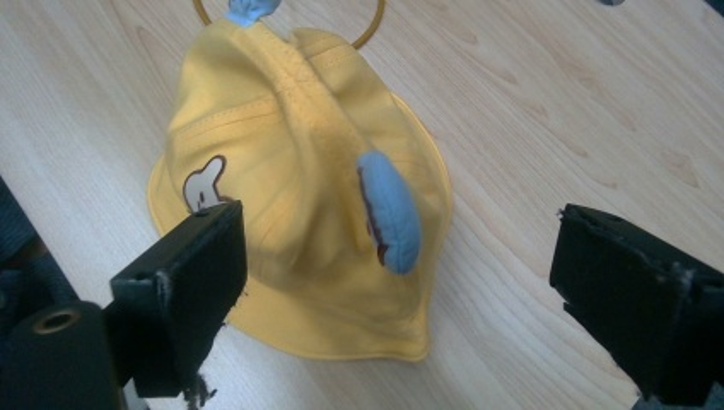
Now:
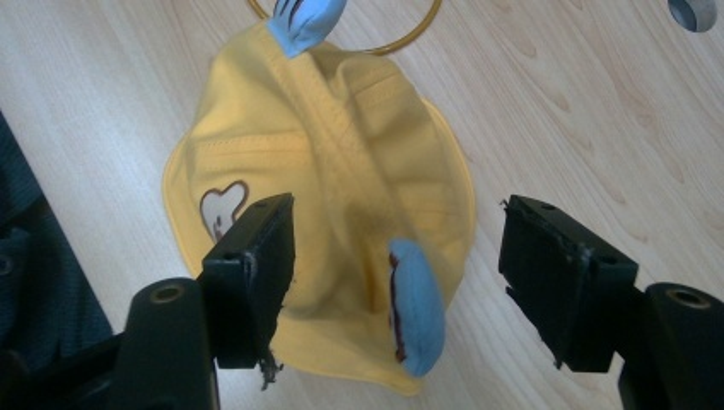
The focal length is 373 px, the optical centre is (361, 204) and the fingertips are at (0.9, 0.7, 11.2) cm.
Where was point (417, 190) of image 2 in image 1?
[385, 141]
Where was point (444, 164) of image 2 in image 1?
[406, 124]
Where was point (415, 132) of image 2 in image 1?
[374, 95]
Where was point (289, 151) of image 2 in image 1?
[258, 116]
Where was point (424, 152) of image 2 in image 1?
[386, 113]
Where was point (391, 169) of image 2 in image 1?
[358, 123]
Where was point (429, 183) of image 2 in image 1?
[395, 137]
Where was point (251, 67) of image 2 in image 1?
[216, 51]
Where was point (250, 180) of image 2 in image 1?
[226, 152]
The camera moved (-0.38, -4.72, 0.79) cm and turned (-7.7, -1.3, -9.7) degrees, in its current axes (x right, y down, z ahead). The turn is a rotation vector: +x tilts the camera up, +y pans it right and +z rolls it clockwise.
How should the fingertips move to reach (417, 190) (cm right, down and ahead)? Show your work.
In image 1: (385, 141)
Lens distortion: small
Corrected for the turn = (385, 141) rotated by (7.7, 1.3, 9.7) degrees = (409, 94)
Disparity in y = 94 − 190 = -96 px
Pixels from centre = 94 − 204 = -110 px
Depth = (focal length × move down − pixels from centre × move ahead) / disparity = (373 × (-4.72) − (-110) × 0.79) / (-96) = (-1760.56 − (-86.9)) / (-96) = -1673.66 / (-96) = 17.4 cm
Right of the camera = (x − centre x) × depth / focal length = (417 − 361) × 17.4 / 373 = 2.6 cm
Down from the camera = (y − centre y) × depth / focal length = (190 − 204) × 17.4 / 373 = -0.7 cm
Offset = (right, down, depth) − fingertips = (2.6, -0.7, 17.4) − (0.9, 0.7, 11.2) = (1.7, -1.4, 6.2) cm
Between the fingers? no
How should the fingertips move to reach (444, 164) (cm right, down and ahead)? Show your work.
In image 1: (406, 124)
Lens distortion: small
Corrected for the turn = (406, 124) rotated by (7.7, 1.3, 9.7) degrees = (434, 80)
Disparity in y = 80 − 164 = -84 px
Pixels from centre = 80 − 204 = -124 px
Depth = (focal length × move down − pixels from centre × move ahead) / disparity = (373 × (-4.72) − (-124) × 0.79) / (-84) = (-1760.56 − (-97.96)) / (-84) = -1662.6 / (-84) = 19.8 cm
Right of the camera = (x − centre x) × depth / focal length = (444 − 361) × 19.8 / 373 = 4.4 cm
Down from the camera = (y − centre y) × depth / focal length = (164 − 204) × 19.8 / 373 = -2.1 cm
Offset = (right, down, depth) − fingertips = (4.4, -2.1, 19.8) − (0.9, 0.7, 11.2) = (3.5, -2.8, 8.6) cm
Between the fingers? no
